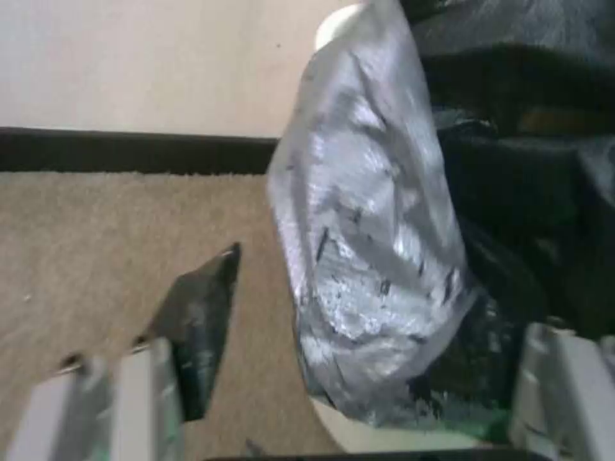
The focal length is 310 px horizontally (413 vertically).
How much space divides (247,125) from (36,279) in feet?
0.983

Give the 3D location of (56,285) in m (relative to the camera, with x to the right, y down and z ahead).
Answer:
(-0.287, 0.044, 0.349)

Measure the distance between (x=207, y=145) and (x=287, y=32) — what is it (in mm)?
170

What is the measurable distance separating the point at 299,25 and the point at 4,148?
41.6cm

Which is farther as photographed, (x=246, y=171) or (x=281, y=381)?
(x=246, y=171)

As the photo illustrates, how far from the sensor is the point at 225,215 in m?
0.450

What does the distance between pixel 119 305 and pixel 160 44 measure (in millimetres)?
245

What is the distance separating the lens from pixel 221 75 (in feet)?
1.402

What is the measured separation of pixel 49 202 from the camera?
403 mm

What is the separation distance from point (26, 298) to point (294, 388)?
0.304 meters

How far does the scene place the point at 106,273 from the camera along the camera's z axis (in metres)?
0.369

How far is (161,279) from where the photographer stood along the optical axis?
1.241 ft

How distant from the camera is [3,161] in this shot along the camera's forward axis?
417 mm

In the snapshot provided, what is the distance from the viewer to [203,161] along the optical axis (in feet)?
1.567

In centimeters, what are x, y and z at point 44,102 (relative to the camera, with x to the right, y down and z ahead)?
(-34.4, -12.8, 39.8)

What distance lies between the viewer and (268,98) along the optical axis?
1.514ft

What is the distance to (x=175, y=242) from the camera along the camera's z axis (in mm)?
410

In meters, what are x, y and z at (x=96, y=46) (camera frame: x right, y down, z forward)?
(-0.259, -0.172, 0.375)

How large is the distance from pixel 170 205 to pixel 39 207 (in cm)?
15.9
